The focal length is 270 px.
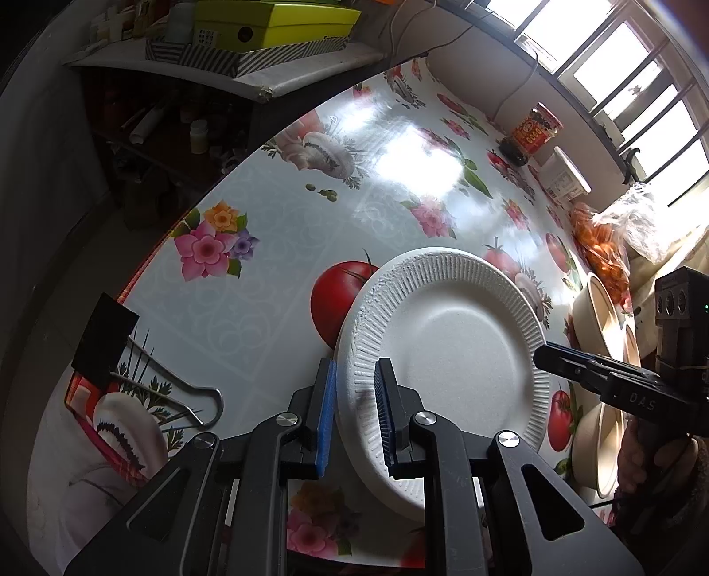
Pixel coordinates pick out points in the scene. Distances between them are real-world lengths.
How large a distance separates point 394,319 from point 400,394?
0.06m

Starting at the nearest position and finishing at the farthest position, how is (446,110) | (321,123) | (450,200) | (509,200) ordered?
(321,123), (450,200), (509,200), (446,110)

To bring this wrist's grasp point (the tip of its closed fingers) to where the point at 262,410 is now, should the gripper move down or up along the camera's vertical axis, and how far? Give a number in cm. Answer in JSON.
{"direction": "down", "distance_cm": 2.4}

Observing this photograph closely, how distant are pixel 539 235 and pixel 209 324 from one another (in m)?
0.41

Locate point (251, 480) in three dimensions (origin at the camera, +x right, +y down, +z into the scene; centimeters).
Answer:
(-2.5, 4.5, 5.2)

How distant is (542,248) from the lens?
30.7cm

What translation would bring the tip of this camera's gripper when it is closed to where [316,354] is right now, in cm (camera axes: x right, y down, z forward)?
(-2.0, -0.3, 1.9)

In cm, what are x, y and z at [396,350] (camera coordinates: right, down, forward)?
(2.5, 2.9, 14.9)

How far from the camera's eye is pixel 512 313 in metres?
0.18

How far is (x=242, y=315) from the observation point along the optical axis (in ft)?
0.47

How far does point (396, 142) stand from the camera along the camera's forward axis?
0.861ft

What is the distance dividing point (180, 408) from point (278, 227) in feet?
0.41

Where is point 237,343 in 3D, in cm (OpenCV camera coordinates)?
(-6.2, 2.4, 13.5)

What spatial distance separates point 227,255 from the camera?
0.496 feet

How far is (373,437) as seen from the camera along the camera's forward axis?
117mm

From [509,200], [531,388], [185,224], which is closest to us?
[185,224]

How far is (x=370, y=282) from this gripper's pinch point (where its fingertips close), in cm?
4.9

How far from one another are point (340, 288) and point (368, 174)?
0.12m

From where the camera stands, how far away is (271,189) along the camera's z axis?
7.01 inches

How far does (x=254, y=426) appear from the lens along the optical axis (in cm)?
12.2

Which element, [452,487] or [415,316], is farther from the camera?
[415,316]

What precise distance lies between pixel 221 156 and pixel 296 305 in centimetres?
51.4

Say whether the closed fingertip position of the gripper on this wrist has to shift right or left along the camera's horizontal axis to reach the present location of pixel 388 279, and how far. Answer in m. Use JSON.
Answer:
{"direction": "right", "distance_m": 0.021}

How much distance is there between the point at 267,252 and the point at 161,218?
874mm

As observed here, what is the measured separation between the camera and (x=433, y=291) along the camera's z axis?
17.0 cm

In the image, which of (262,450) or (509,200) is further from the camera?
(509,200)

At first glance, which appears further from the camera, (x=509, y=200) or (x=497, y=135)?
(x=497, y=135)
